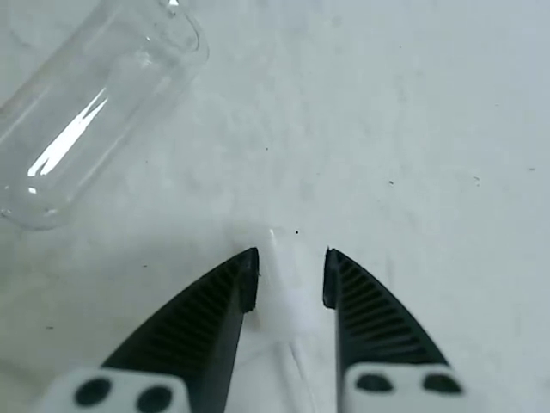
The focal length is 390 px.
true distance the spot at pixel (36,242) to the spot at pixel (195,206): 7 cm
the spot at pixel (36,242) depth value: 16 cm
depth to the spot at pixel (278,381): 17 cm
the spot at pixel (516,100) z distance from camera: 23 cm
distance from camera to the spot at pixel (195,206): 18 cm
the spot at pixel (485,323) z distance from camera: 19 cm
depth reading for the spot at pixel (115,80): 18 cm
